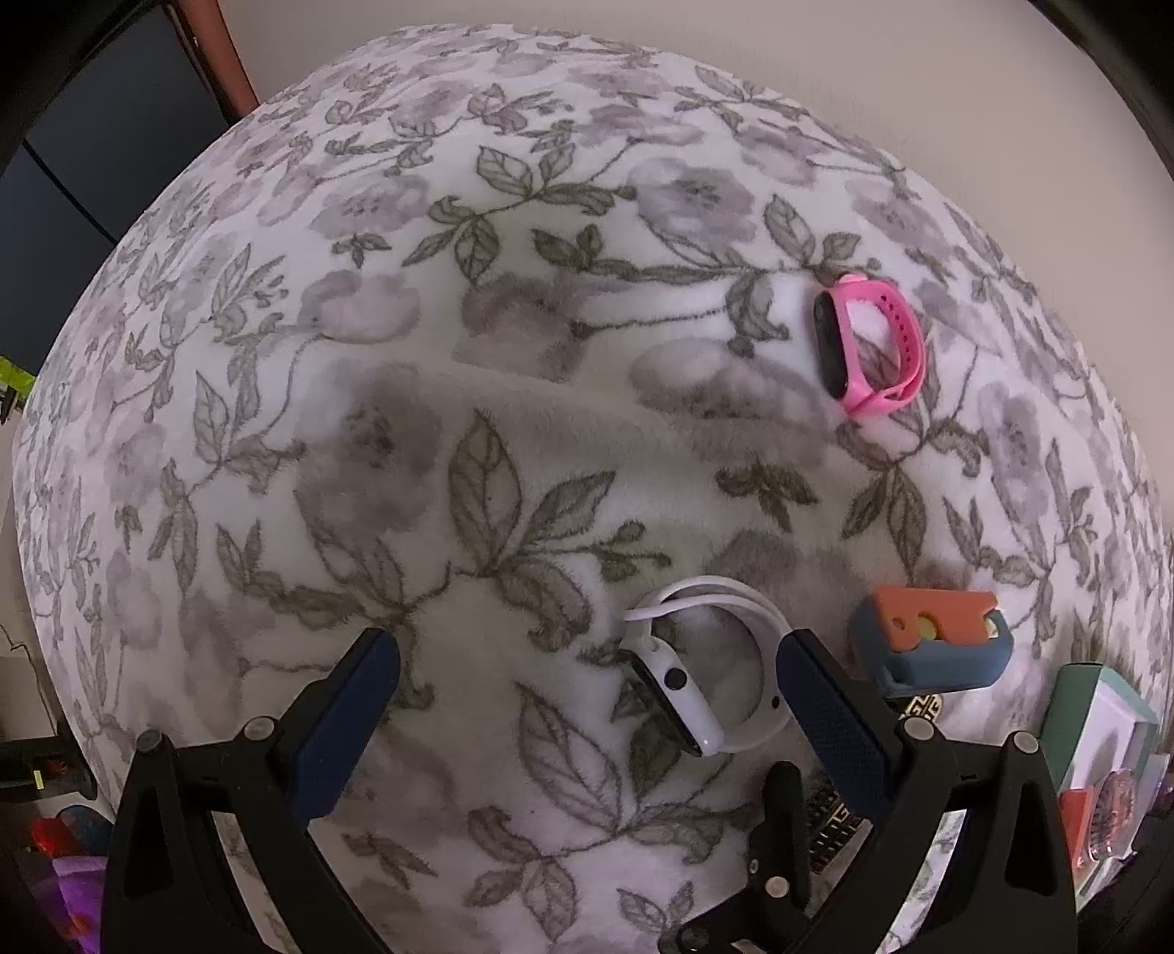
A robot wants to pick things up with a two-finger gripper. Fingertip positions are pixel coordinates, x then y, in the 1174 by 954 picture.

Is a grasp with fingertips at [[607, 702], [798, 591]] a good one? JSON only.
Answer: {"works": true}

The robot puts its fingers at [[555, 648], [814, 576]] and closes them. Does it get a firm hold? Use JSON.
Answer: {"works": true}

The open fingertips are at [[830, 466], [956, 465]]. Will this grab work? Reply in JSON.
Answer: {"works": false, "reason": "misses"}

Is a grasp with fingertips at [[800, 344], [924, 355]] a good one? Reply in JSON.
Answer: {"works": true}

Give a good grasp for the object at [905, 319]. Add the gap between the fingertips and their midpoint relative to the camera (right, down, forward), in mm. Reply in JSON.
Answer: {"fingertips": [[801, 294], [896, 430]], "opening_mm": 68, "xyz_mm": [107, -58, 153]}

